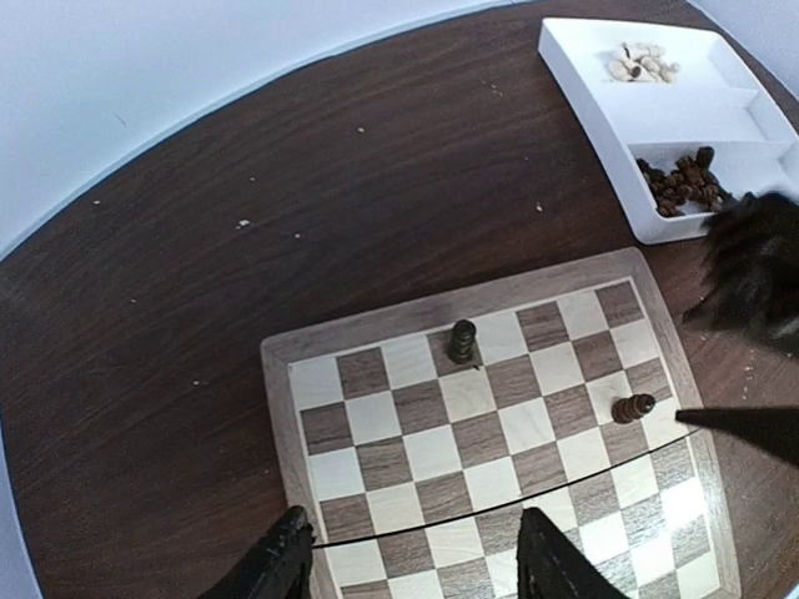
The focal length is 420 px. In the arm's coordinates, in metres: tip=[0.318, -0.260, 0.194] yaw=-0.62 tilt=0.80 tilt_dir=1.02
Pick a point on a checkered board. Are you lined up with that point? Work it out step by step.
Checkered board: at (397, 439)
Where the gripper would land, going straight down: (431, 494)
Offset right in the image ≈ -0.021 m
Offset up in the image ≈ 0.034 m
Image right, in the arm's axes = (cos(yaw), sin(yaw)) = (cos(-0.62), sin(-0.62)) = (0.814, -0.581)
Image up, in the arm's axes = (-sin(yaw), cos(yaw)) = (0.581, 0.814)
Move = offset right × image right + offset up × image up = -0.021 × (0.814, -0.581) + 0.034 × (0.581, 0.814) = (0.003, 0.040) m
Target = tip + move = (0.318, -0.260) + (0.003, 0.040) = (0.321, -0.220) m
Length of the move = √(0.003² + 0.040²) = 0.040 m
Lined up (within 0.02 m)? 0.040 ≥ 0.02, so no
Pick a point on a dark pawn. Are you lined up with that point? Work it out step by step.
Dark pawn: at (631, 408)
Where the gripper would land, going straight down: (431, 494)
Offset right in the image ≈ 0.121 m
Offset up in the image ≈ 0.045 m
Image right, in the arm's axes = (cos(yaw), sin(yaw)) = (cos(-0.62), sin(-0.62)) = (0.814, -0.581)
Image up, in the arm's axes = (-sin(yaw), cos(yaw)) = (0.581, 0.814)
Move = offset right × image right + offset up × image up = 0.121 × (0.814, -0.581) + 0.045 × (0.581, 0.814) = (0.125, -0.034) m
Target = tip + move = (0.318, -0.260) + (0.125, -0.034) = (0.443, -0.294) m
Length of the move = √(0.125² + (-0.034)²) = 0.130 m
Lined up (within 0.02 m)? 0.130 ≥ 0.02, so no
